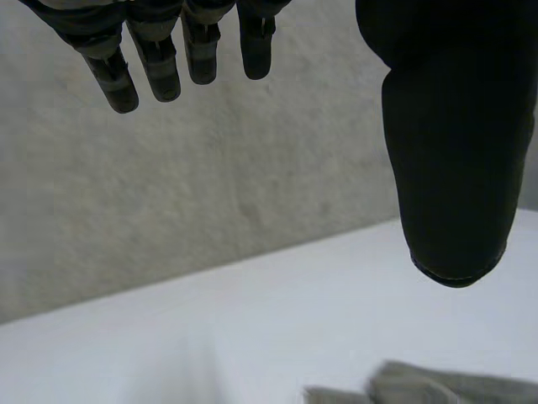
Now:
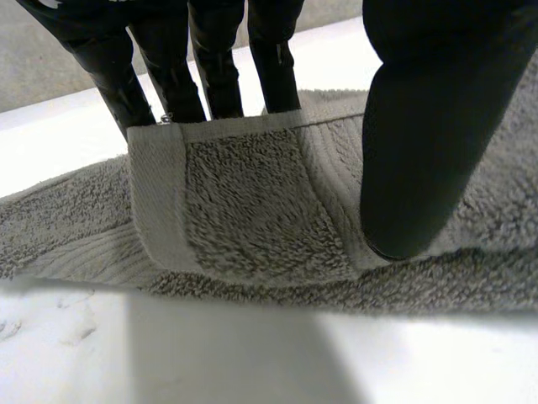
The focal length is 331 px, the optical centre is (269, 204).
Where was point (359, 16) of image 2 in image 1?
[345, 232]
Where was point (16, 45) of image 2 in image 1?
[29, 266]
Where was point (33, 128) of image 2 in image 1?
[16, 366]
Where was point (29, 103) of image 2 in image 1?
[24, 316]
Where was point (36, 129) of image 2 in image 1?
[19, 369]
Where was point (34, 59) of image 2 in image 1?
[43, 277]
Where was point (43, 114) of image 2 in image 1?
[33, 338]
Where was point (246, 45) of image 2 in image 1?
[242, 260]
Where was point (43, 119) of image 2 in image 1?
[31, 348]
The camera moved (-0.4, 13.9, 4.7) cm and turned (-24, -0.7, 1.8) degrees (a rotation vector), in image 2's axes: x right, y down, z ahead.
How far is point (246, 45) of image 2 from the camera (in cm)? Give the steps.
Same point in image 1: (242, 260)
Lens distortion: small
With the camera's turn undone = (242, 260) rotated by (24, 0.7, -1.8) degrees = (245, 120)
Parallax in y = 120 - 45 = 75 px
Pixels from centre = 120 - 204 = -84 px
Depth = (focal length · move down - pixels from centre · move ahead) / parallax = (331 · 13.9 - (-84) · 4.7) / 75 = (4600.9 - (-394.8)) / 75 = 4995.7 / 75 = 66.6 cm
